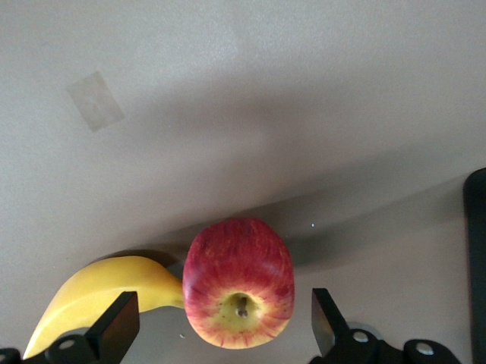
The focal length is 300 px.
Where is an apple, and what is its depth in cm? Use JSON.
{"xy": [238, 291], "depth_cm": 15.1}
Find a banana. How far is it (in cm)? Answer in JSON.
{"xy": [92, 290], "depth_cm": 18.6}
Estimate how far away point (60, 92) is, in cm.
17.2
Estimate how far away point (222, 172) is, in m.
0.192
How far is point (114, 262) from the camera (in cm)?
19.7
